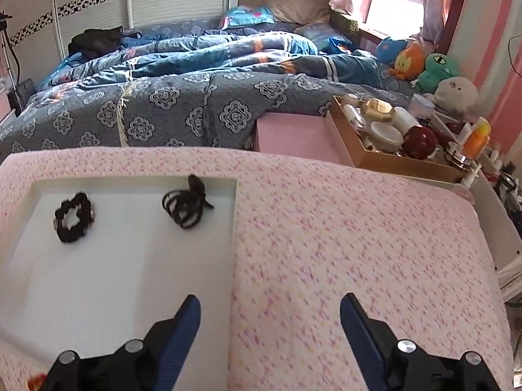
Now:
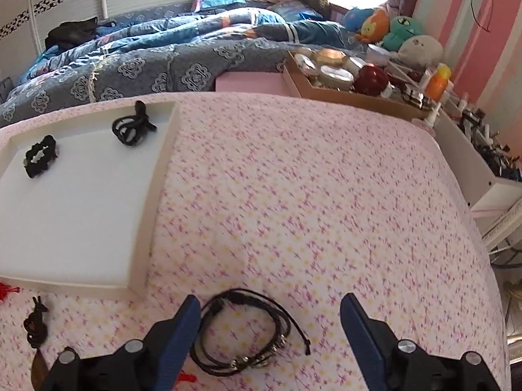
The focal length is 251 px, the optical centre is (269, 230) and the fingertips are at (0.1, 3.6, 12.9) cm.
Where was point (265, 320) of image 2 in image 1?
out of view
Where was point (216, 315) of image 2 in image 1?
out of view
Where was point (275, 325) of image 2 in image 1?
out of view
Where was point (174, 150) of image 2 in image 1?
[237, 238]
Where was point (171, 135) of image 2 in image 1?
[233, 220]
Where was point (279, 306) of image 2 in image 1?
out of view
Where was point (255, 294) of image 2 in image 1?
out of view
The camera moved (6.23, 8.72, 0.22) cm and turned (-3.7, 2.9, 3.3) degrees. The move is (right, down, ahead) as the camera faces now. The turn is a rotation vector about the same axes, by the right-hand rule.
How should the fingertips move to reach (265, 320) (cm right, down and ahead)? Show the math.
Same point in image 1: out of view, so can't triangulate
Estimated depth ≈ 18.2 cm
Right of the camera ≈ -0.3 cm
Down from the camera ≈ 6.8 cm
From the fingertips = (right, down, depth) − fingertips = (-0.3, 6.8, 18.2) − (0.1, 3.6, 12.9) = (-0.4, 3.2, 5.3) cm
If I closed now, would that point be between the fingertips? no
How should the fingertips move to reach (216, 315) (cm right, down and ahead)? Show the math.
Same point in image 1: out of view, so can't triangulate
Estimated depth ≈ 17.9 cm
Right of the camera ≈ -4.0 cm
Down from the camera ≈ 6.4 cm
From the fingertips = (right, down, depth) − fingertips = (-4.0, 6.4, 17.9) − (0.1, 3.6, 12.9) = (-4.1, 2.8, 5.0) cm
If I closed now, would that point be between the fingertips? no
